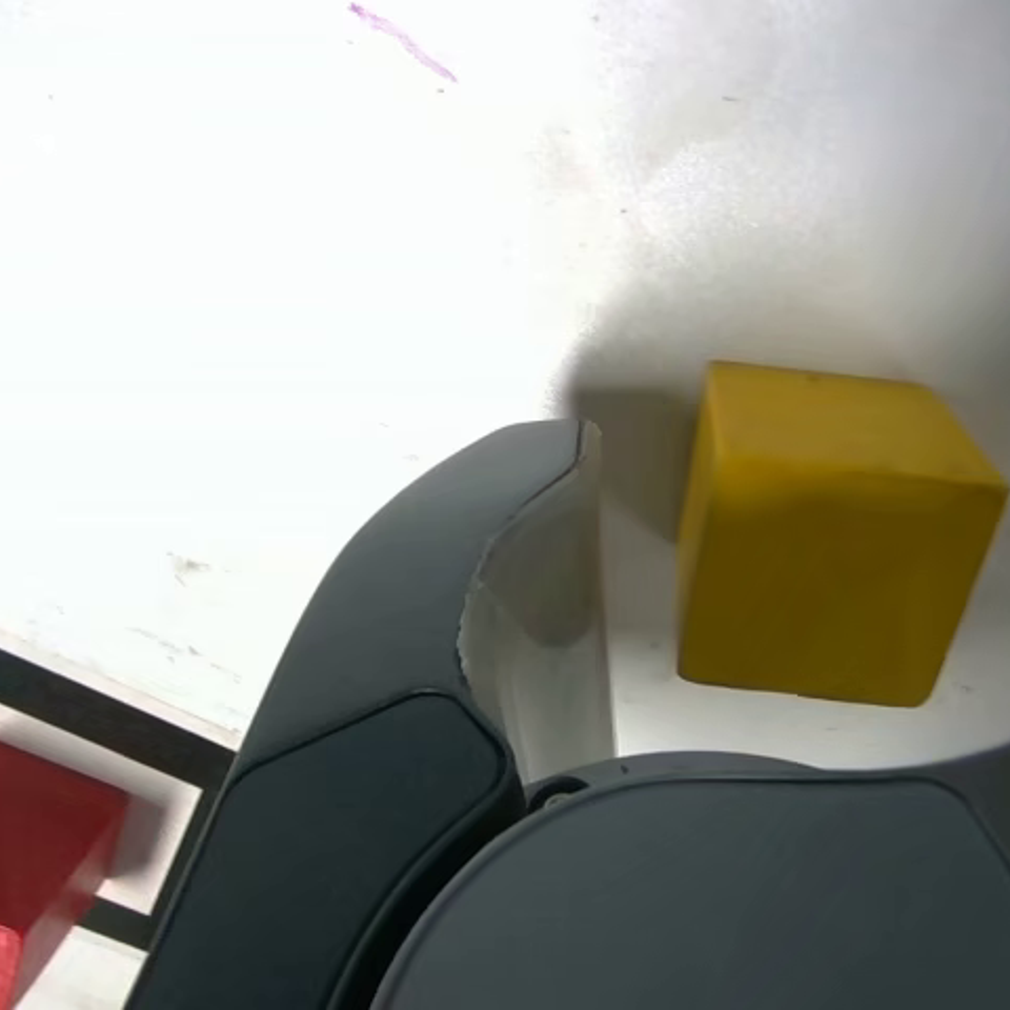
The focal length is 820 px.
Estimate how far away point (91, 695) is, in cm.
19.8
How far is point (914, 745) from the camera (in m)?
0.184
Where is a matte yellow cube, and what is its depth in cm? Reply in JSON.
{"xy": [834, 531], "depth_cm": 11.6}
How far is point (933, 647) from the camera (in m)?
0.123
